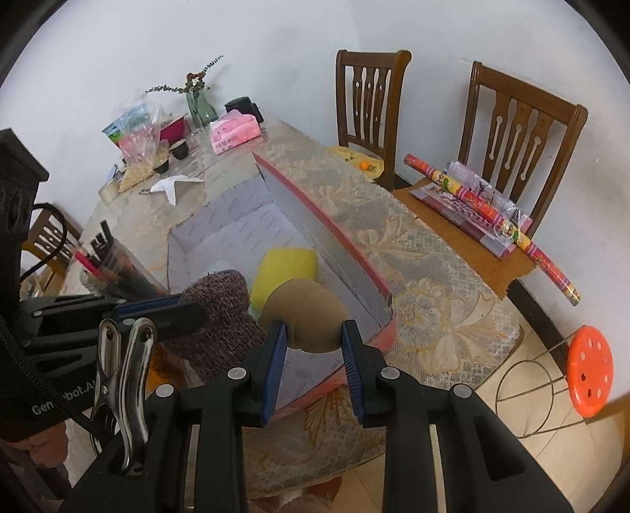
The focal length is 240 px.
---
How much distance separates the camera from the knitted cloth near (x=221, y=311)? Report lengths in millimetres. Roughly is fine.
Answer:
144 mm
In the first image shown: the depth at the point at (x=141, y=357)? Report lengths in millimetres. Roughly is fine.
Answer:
60 mm
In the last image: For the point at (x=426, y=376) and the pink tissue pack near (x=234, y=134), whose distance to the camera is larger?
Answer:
The pink tissue pack near (x=234, y=134)
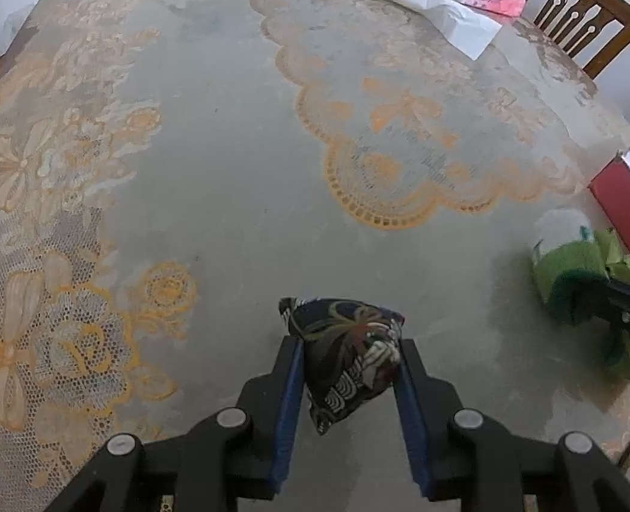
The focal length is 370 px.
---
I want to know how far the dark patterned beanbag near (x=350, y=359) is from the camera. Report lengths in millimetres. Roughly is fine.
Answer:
106 mm
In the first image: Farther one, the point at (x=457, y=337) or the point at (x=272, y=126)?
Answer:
The point at (x=272, y=126)
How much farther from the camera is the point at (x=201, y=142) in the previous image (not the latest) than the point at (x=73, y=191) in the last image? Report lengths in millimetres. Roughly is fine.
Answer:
536 mm
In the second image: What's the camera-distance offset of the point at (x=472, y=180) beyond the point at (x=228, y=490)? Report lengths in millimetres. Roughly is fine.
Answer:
173 mm
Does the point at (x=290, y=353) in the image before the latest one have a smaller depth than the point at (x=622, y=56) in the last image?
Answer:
Yep
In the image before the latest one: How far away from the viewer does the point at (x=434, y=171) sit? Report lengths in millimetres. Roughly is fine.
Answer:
732 mm
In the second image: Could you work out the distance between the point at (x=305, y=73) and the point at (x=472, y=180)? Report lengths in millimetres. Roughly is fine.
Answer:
148 mm
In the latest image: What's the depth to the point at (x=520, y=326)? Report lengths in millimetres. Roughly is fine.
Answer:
187 mm
